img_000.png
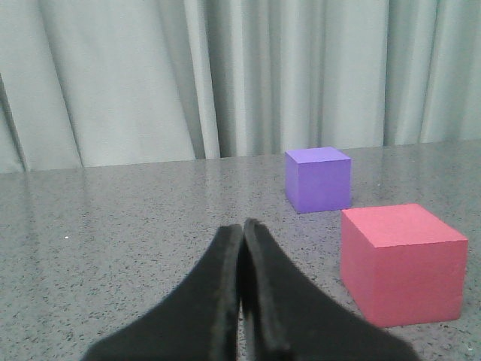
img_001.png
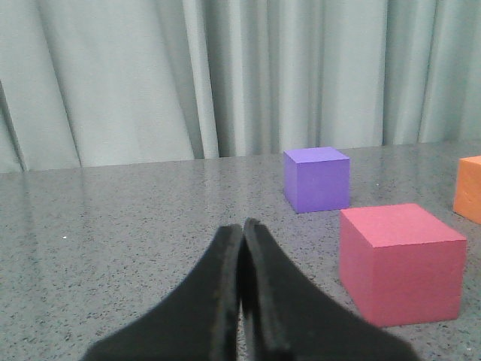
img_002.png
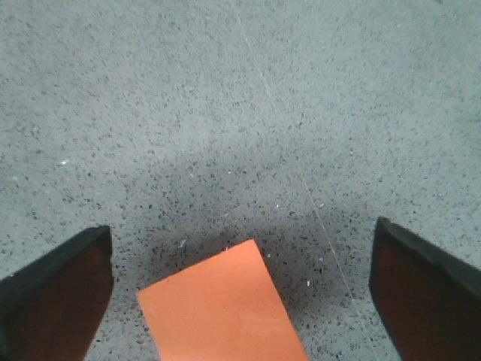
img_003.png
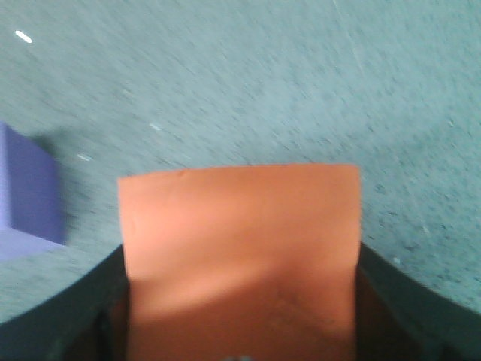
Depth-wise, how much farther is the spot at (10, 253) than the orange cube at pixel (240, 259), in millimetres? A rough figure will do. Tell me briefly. About 134 mm.
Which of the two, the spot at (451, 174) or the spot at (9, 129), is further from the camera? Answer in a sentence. The spot at (451, 174), it's more distant.
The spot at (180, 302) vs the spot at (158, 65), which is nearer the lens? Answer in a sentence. That would be the spot at (180, 302).
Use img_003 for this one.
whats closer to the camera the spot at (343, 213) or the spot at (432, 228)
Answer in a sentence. The spot at (343, 213) is in front.
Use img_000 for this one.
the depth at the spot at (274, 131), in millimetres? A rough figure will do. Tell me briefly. Roughly 685 mm.
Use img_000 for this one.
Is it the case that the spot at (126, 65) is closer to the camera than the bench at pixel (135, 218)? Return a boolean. False
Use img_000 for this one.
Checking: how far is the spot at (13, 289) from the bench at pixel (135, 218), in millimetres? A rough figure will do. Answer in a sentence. It comes to 146 mm.
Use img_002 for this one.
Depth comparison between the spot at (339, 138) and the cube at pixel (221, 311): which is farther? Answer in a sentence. The spot at (339, 138) lies farther out.
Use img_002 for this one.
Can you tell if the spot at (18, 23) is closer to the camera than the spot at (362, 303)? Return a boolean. False
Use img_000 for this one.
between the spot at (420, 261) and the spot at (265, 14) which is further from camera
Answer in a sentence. The farther one is the spot at (265, 14).
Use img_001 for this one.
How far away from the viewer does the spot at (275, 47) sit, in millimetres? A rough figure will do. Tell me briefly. Depth: 641 mm.
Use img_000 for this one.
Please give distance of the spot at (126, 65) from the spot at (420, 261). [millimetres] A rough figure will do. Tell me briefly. Estimated: 536 mm.
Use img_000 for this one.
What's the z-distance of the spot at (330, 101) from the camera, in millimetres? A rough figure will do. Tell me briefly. Approximately 673 mm.
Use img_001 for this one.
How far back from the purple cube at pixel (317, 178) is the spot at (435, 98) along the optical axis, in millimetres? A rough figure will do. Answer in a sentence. It's 264 mm deeper.
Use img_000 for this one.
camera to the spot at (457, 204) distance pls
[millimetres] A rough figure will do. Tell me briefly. Looks like 421 mm.
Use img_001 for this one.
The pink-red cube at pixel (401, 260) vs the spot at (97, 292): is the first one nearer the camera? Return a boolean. True
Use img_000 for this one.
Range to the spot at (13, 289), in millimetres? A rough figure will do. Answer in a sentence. It's 305 mm away.
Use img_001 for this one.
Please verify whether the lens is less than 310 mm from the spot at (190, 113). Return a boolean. False
